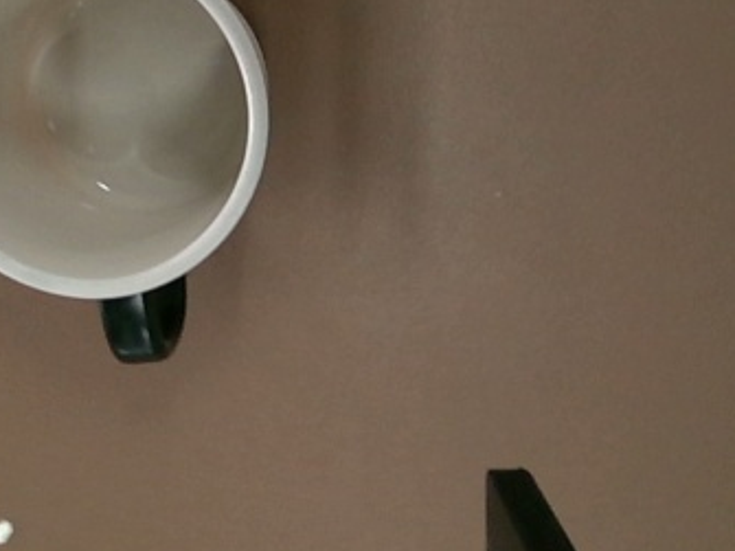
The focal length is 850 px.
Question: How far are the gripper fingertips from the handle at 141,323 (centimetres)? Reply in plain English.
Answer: The gap from the gripper tips to the handle at 141,323 is around 9.1 cm.

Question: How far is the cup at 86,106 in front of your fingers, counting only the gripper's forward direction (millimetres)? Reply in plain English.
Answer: Projected onto the approach axis, the distance from the fingertips to the cup at 86,106 comes to 149 mm.

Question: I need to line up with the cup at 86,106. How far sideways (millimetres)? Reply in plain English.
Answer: Lining my fingers up with the cup at 86,106 takes a sideways move of 62 mm left.

